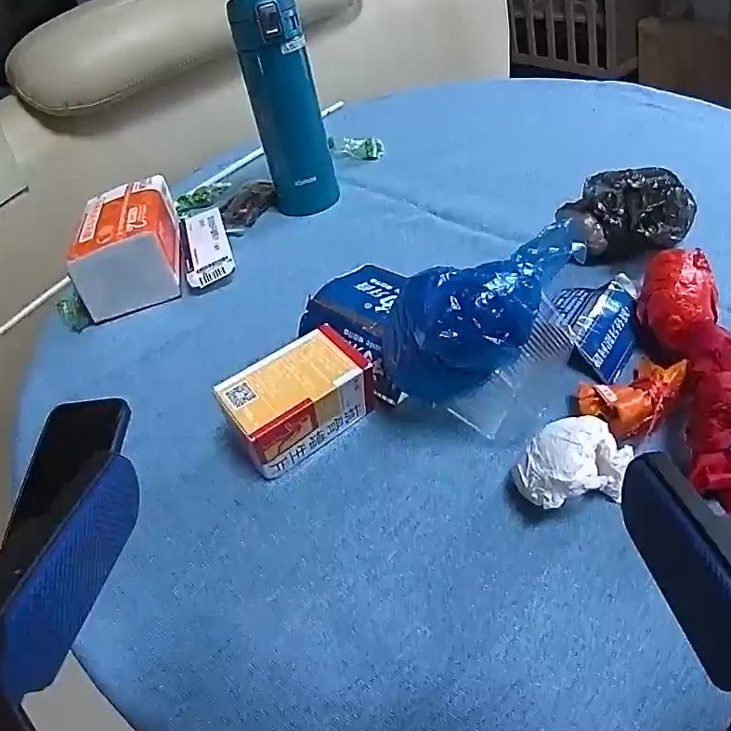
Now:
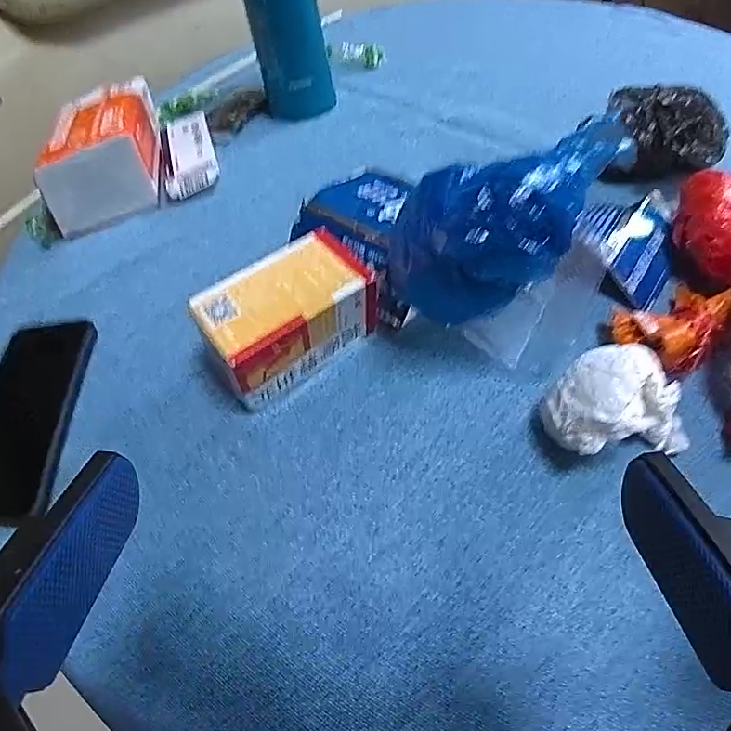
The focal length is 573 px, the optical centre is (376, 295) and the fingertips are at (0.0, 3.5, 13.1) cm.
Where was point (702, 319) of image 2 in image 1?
[658, 388]
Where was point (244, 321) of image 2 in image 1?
[261, 404]
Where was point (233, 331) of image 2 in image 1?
[252, 412]
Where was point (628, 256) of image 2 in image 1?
[596, 333]
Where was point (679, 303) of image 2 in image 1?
[641, 373]
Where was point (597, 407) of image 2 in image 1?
[556, 470]
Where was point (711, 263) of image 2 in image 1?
[669, 336]
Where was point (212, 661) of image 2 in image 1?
[237, 686]
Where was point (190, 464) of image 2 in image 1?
[218, 527]
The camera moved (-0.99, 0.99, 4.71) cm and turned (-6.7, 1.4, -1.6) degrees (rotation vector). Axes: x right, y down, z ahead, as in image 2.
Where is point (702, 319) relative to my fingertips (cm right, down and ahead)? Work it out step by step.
Same point in image 1: (658, 388)
Lens distortion: too large to triangulate
Estimated depth: about 23.7 cm
Right of the camera: about 15.3 cm
Down from the camera: about 1.1 cm
Offset = (right, down, depth) - fingertips = (15.3, 1.1, 23.7) - (0.0, 3.5, 13.1) = (15.3, -2.4, 10.6) cm
If I closed now, would that point be between the fingertips? no
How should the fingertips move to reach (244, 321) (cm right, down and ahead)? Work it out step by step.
Same point in image 1: (261, 404)
Lens distortion: too large to triangulate
Estimated depth: about 24.1 cm
Right of the camera = (x - centre x) * depth / focal length = (244 - 376) * 24.1 / 573 = -5.6 cm
Down from the camera = (y - centre y) * depth / focal length = (321 - 295) * 24.1 / 573 = 1.1 cm
Offset = (right, down, depth) - fingertips = (-5.6, 1.1, 24.1) - (0.0, 3.5, 13.1) = (-5.6, -2.4, 11.0) cm
If I closed now, would that point be between the fingertips? no
